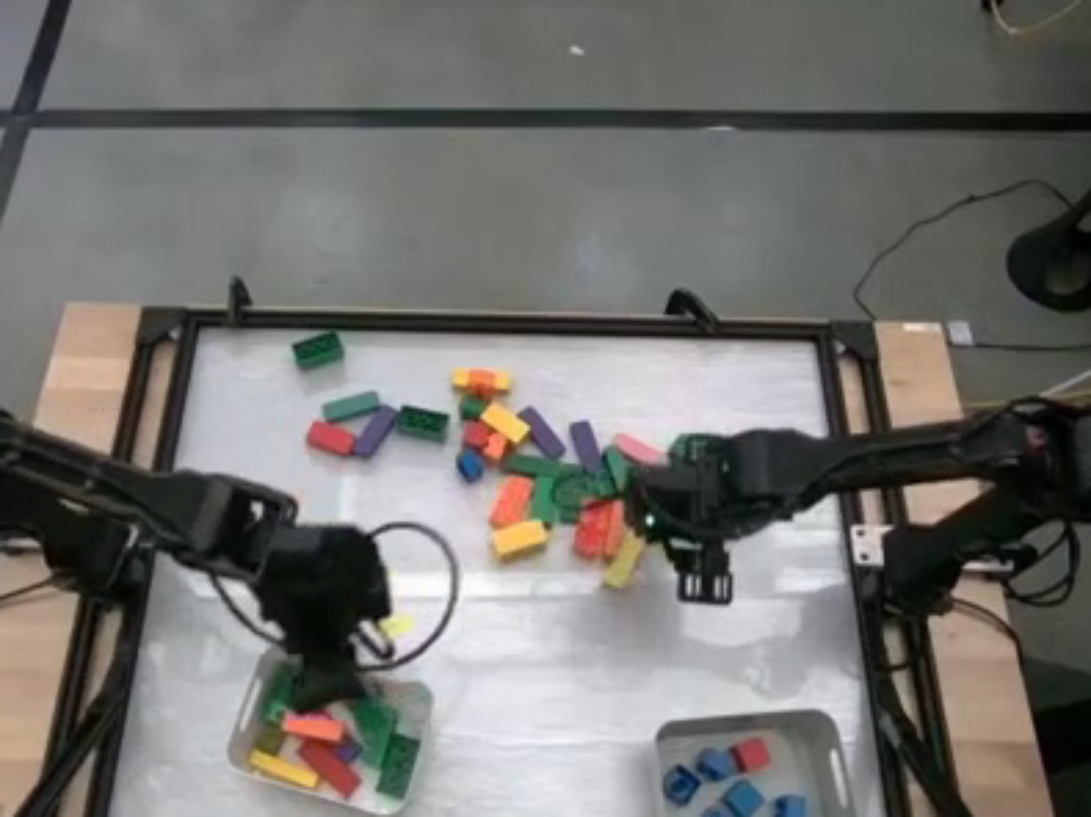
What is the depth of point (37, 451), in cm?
67.5
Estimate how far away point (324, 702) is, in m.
0.754
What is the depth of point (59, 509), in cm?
86.2
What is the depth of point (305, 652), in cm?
80.8
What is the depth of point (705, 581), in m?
0.910
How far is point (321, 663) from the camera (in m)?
0.767
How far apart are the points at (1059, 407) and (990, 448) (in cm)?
8.0
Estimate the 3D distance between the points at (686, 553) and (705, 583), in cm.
4.8
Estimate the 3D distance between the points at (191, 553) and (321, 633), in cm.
15.5
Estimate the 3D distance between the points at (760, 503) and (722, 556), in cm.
18.9
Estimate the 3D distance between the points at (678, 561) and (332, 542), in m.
0.408
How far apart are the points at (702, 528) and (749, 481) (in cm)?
13.3
